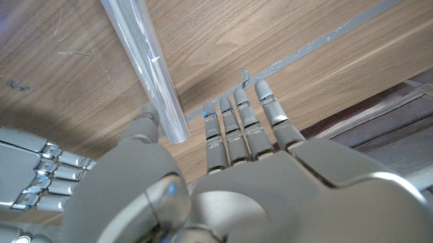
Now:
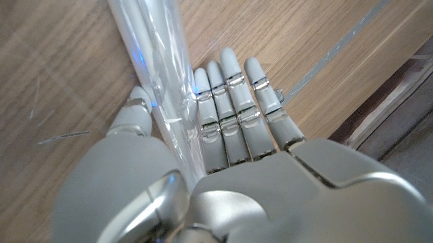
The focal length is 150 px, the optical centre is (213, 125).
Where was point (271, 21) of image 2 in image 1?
[239, 9]
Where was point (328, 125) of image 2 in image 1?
[299, 119]
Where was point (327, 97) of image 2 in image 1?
[297, 92]
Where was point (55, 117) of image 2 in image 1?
[69, 38]
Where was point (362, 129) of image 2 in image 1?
[328, 132]
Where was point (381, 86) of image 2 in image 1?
[364, 100]
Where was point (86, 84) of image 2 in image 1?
[90, 21]
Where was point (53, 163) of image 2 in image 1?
[66, 69]
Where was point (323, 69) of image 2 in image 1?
[293, 64]
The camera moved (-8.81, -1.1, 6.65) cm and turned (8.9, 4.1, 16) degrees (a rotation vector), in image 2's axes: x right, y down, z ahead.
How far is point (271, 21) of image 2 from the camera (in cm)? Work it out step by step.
In image 1: (239, 9)
Lens distortion: small, but non-square pixels can throw off triangulation
Depth ≈ 18.0 cm
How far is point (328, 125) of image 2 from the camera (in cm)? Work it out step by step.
In image 1: (299, 119)
Lens distortion: small
With the camera's turn undone = (299, 119) rotated by (-8.9, -4.1, -16) degrees = (283, 121)
Shift in x = 283 − 328 = -45 px
Pixels from centre = 283 − 213 = 70 px
Depth = (focal length × move right − pixels from centre × move ahead) ÷ shift = (150 × (-8.81) − 70 × 6.65) ÷ (-45) = (-1321.5 − 465.5) ÷ (-45) = -1787 ÷ (-45) = 39.7 cm
